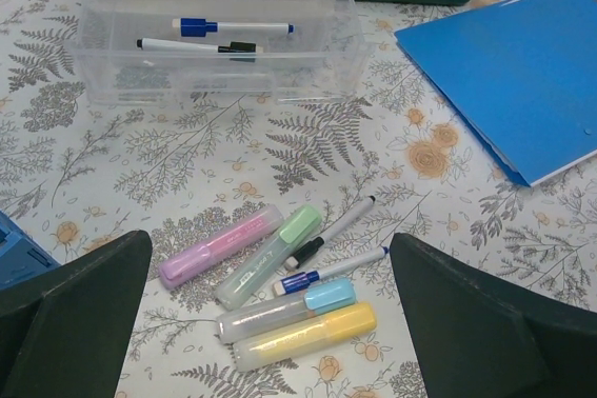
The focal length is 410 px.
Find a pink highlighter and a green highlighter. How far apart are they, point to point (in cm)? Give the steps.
Pink highlighter: pixel (192, 261), depth ~ 34.3 cm
Green highlighter: pixel (245, 281), depth ~ 34.4 cm
Difference in the image plane ~ 4.8 cm
Depth difference = 34.4 - 34.3 = 0.1 cm
Distance = sqrt(difference in the image plane**2 + depth difference**2) = sqrt(4.8**2 + 0.1**2) = 4.8 cm
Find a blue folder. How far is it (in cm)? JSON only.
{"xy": [526, 68], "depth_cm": 50.3}
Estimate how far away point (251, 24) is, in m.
0.38
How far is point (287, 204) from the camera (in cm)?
39.6
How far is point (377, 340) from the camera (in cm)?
34.6
